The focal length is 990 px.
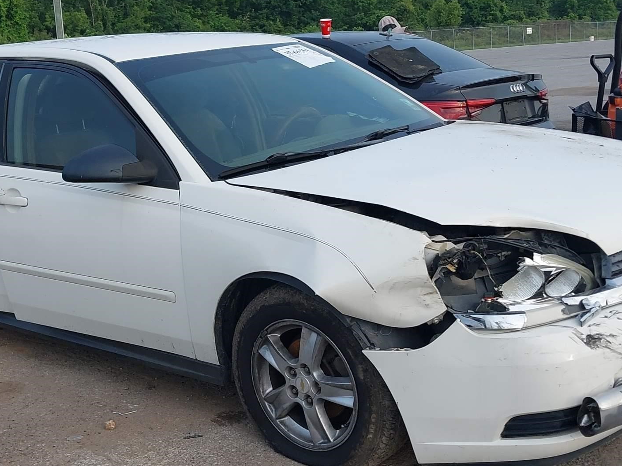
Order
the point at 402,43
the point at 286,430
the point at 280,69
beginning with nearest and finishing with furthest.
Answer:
the point at 286,430 < the point at 280,69 < the point at 402,43

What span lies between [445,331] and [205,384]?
187cm

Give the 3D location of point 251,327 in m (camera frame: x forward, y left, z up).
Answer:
(3.85, 0.23, -0.37)

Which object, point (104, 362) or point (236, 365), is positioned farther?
point (104, 362)

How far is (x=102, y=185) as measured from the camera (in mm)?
4366

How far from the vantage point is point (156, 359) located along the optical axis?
14.5 ft

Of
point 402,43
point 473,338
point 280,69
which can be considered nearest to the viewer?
point 473,338

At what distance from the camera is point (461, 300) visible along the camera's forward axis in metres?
3.48

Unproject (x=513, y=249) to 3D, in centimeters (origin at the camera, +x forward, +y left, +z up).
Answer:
(351, -70, -6)

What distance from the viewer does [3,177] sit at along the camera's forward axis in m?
4.83

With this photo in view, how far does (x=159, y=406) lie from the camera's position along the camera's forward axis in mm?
4619

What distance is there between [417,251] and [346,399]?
651 millimetres

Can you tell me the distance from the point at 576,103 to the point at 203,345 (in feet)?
46.0

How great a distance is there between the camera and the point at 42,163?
4.71m

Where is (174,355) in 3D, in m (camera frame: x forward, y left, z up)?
(4.34, 0.60, -0.54)

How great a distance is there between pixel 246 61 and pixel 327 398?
6.48 ft

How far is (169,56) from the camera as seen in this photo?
480cm

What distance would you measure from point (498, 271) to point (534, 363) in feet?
1.49

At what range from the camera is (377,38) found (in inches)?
365

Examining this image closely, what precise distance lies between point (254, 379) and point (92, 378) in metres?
1.43

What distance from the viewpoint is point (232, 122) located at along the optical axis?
14.7 feet

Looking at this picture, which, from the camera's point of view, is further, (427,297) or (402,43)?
(402,43)

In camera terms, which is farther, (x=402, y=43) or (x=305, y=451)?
(x=402, y=43)
